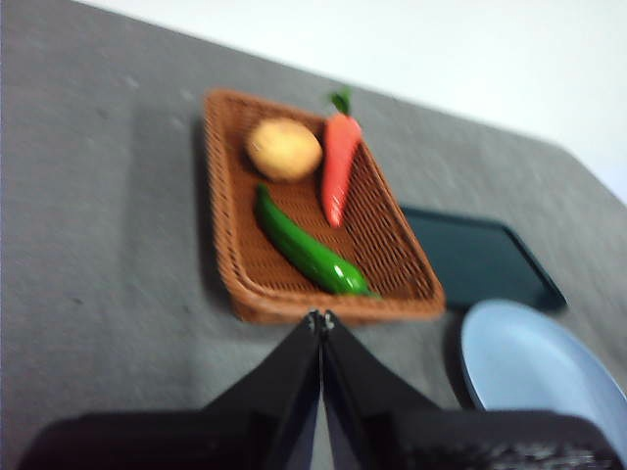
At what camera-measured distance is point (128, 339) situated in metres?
0.300

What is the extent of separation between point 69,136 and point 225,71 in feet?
0.944

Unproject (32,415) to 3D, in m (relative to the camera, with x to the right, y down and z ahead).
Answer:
(-0.159, 0.100, 0.246)

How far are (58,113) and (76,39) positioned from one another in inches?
6.35

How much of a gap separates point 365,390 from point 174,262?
0.304 meters

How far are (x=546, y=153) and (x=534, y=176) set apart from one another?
19.7cm

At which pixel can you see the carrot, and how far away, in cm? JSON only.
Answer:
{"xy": [339, 166], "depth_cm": 48.0}

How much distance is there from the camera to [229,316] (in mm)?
346

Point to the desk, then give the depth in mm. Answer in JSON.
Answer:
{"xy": [97, 245], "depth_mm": 341}

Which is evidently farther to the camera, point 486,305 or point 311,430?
point 486,305

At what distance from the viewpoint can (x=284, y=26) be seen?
2.346 feet

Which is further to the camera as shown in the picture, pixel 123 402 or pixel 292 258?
pixel 292 258

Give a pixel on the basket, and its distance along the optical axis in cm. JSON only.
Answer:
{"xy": [246, 295], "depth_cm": 28.9}

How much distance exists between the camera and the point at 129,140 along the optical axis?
0.442 metres

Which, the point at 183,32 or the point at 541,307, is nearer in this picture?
the point at 541,307

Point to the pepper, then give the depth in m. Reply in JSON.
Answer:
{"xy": [309, 252], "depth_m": 0.381}

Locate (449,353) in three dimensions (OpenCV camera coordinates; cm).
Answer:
(12.2, 11.3, 42.4)

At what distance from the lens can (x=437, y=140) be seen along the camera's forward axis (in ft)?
2.618

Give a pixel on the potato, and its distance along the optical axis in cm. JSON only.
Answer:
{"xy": [283, 149], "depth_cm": 44.1}

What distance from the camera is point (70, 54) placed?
502mm

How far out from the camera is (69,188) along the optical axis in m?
0.368

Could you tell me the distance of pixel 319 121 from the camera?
1.676ft
